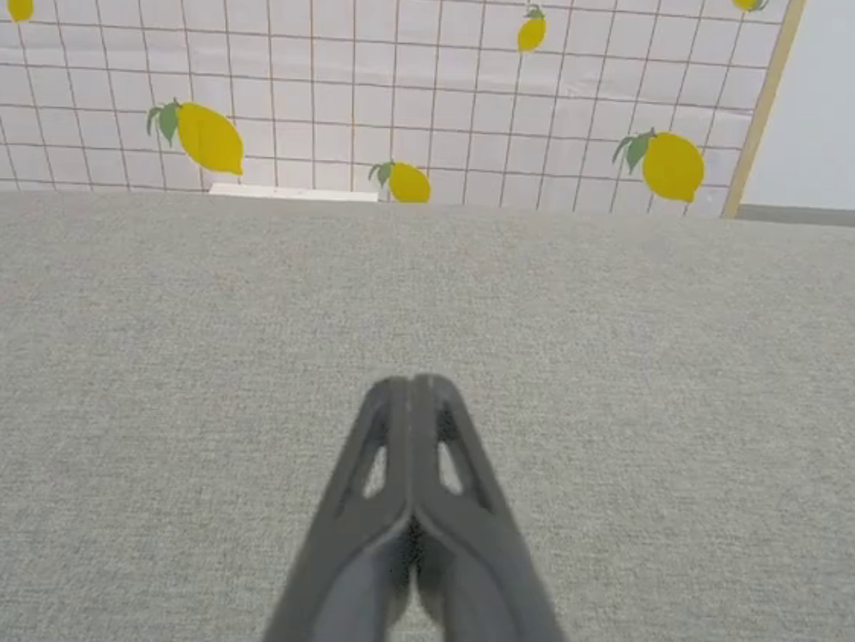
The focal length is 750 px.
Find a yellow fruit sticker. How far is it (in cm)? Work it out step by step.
Position in the image: (665, 154)
Endpoints: (618, 143), (700, 181)
Size in the image = sqrt((700 - 618)**2 + (181 - 143)**2) = 90 px
Real size ~ 10.8 cm
Distance from the camera = focal length * real size / size in the image = 750 * 10.8 / 90 = 90.0 cm
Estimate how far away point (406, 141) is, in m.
0.856
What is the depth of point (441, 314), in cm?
32.5
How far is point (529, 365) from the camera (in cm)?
29.6
